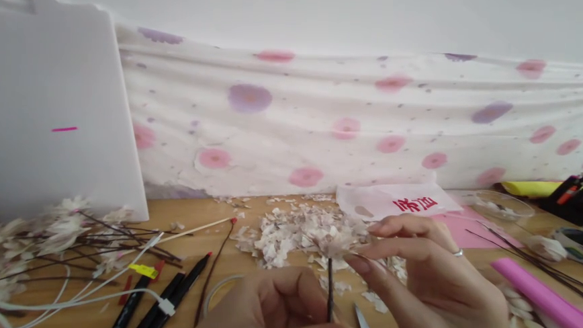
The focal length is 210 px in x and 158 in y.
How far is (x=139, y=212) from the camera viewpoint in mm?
501

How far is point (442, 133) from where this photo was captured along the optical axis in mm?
570

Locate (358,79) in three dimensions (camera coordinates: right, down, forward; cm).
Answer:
(14.6, -24.4, 43.1)

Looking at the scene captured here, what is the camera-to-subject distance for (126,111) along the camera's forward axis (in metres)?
0.378

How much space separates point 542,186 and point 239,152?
955 millimetres

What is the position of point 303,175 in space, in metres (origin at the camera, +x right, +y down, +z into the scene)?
(0.034, 0.038, 0.605)

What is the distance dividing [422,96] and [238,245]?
597 mm

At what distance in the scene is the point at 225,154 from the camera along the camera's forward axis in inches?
20.57

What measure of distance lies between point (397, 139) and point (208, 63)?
1.679 ft

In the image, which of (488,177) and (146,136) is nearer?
(146,136)

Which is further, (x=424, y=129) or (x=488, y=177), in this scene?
(x=488, y=177)

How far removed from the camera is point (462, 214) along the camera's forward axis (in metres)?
0.616

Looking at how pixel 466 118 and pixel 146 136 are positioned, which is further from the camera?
pixel 466 118

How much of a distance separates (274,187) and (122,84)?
1.530 ft

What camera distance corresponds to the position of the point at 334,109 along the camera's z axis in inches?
18.59

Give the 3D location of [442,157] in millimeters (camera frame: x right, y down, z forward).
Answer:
(447, -30, 642)

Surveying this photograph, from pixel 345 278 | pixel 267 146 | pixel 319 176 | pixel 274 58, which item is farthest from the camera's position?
pixel 319 176

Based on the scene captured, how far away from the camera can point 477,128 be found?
58.1cm

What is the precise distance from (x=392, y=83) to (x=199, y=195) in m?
0.611

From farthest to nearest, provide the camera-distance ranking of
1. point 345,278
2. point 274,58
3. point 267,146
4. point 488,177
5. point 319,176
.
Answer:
point 488,177
point 319,176
point 267,146
point 345,278
point 274,58

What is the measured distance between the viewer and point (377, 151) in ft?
1.934

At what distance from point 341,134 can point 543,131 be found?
0.618m

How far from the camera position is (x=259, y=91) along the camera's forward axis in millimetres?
412
